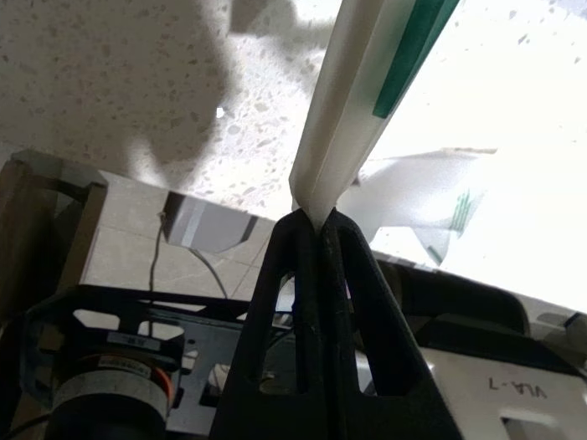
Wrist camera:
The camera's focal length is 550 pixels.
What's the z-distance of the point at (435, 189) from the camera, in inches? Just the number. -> 10.5
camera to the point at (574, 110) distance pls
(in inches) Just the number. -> 10.4
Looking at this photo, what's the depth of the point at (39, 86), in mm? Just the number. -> 237
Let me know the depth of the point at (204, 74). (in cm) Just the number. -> 23.7
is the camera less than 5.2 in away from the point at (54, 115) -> No.
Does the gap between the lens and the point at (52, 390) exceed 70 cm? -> No.
